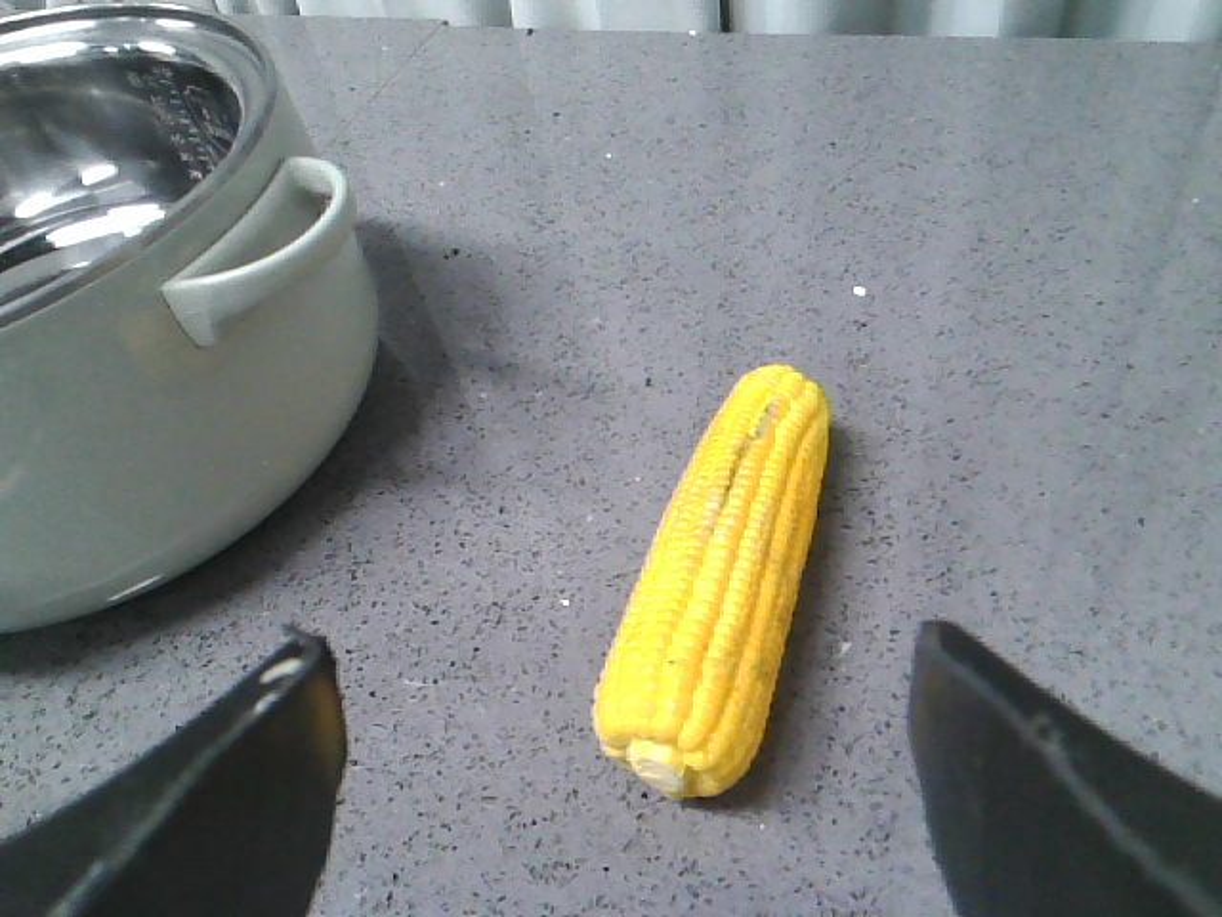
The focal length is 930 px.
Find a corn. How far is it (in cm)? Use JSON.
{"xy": [694, 660], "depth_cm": 25.6}
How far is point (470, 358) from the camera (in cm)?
42.9
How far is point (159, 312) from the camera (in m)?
0.281
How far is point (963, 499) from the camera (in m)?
0.342
